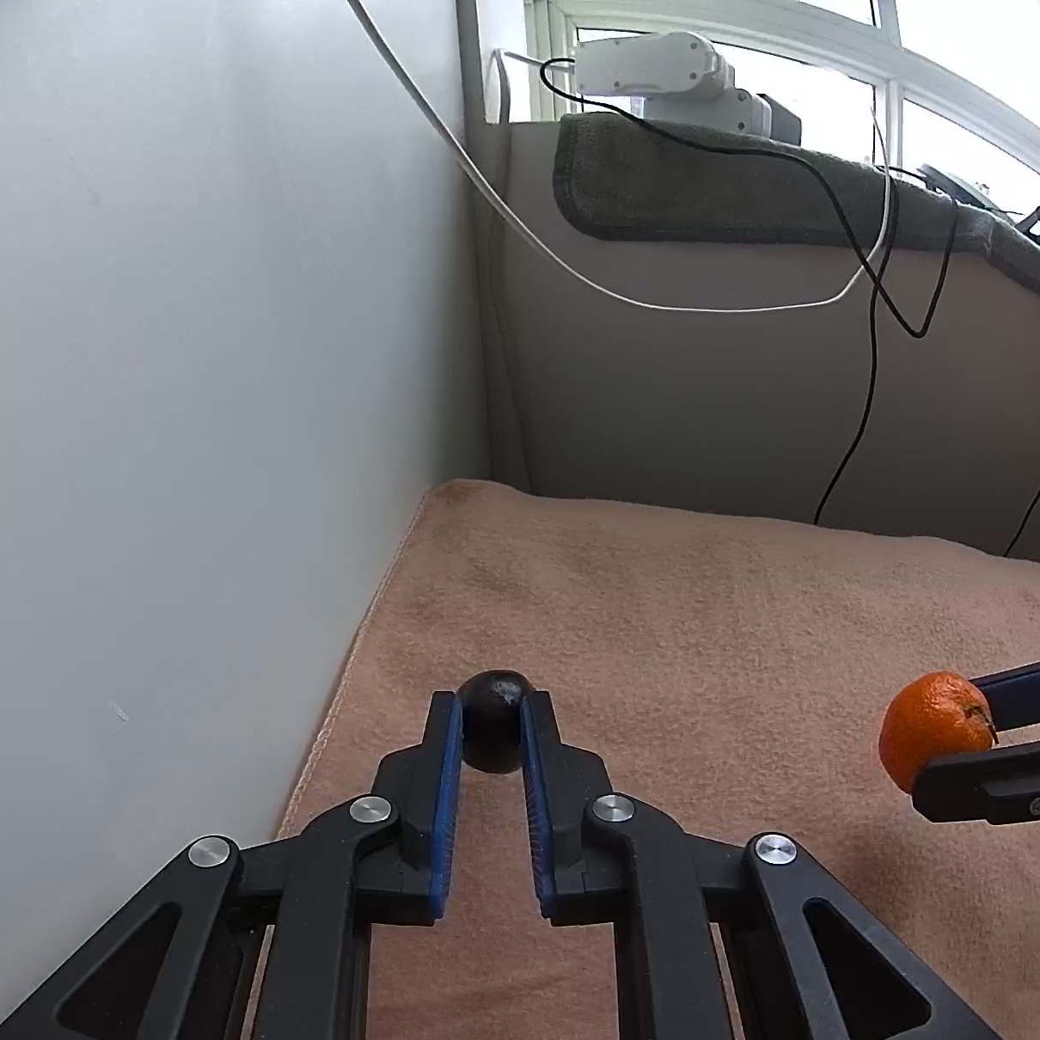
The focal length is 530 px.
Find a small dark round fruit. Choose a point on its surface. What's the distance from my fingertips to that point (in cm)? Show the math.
Where the fingertips would meet: at (489, 709), depth ~ 13.1 cm
Small dark round fruit: at (492, 720), depth ~ 11.9 cm
Ahead = object depth - fingertip depth = 11.9 - 13.1 = -1.2 cm
Right of the fingertips ~ 0.1 cm
Down from the fingertips ~ 0.0 cm
Total distance = sqrt(ahead**2 + right**2 + down**2) = sqrt((-1.2)**2 + 0.1**2 + 0.0**2) = 1.2 cm
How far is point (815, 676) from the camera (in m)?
0.17
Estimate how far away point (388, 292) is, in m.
0.18
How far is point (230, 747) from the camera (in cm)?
11.4
